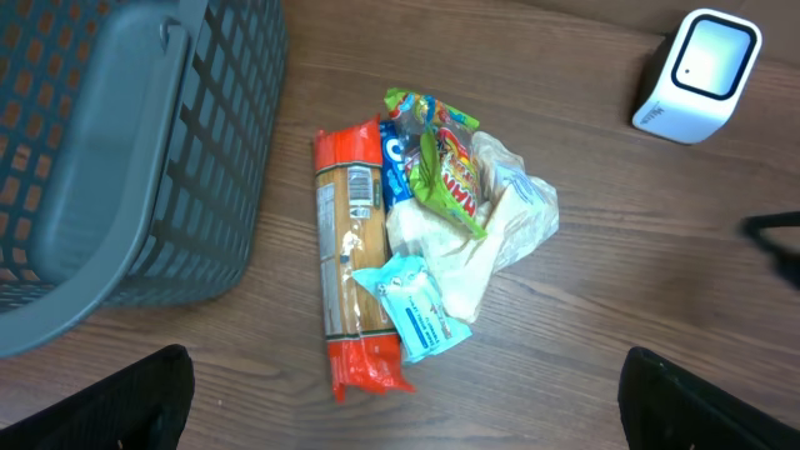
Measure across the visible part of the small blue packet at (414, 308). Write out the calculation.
Actual size ≈ 10.3 cm
Endpoints: (387, 263), (441, 351)
Size in pixels = sqrt((441 - 387)^2 + (351 - 263)^2) = 103 px
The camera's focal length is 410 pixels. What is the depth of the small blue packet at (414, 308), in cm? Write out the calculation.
Distance from the camera = focal length * actual size / size in pixels = 410 * 10.3 / 103 = 41.0 cm
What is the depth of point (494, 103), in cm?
51.9
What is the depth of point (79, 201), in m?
0.474
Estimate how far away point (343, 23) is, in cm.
54.6
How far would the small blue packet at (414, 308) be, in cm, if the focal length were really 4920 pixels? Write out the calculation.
Distance from the camera = focal length * actual size / size in pixels = 4920 * 10.3 / 103 = 492.0 cm
